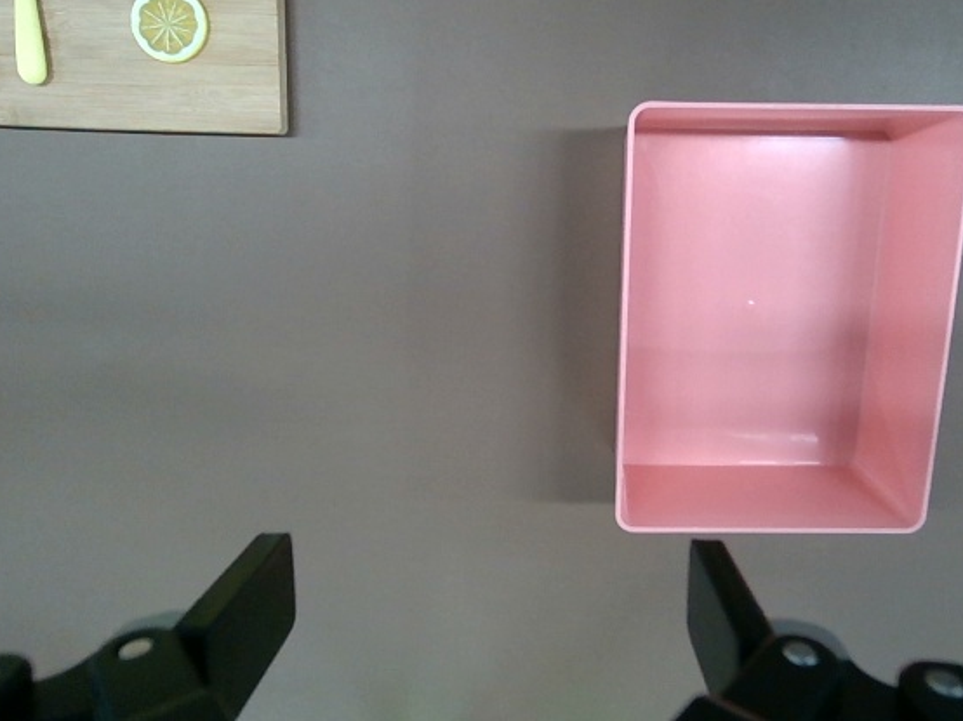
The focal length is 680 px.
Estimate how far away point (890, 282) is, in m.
0.560
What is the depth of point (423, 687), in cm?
66.1
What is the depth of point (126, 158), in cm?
56.3
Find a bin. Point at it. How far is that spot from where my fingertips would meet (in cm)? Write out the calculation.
Where the fingertips would meet: pixel (497, 551), depth ~ 16.4 cm
Bin: pixel (781, 304), depth ~ 58.3 cm
Ahead = object depth - fingertip depth = 58.3 - 16.4 = 41.9 cm
Right of the fingertips ~ 21.9 cm
Down from the fingertips ~ -6.1 cm
Total distance = sqrt(ahead**2 + right**2 + down**2) = sqrt(41.9**2 + 21.9**2 + (-6.1)**2) = 47.7 cm
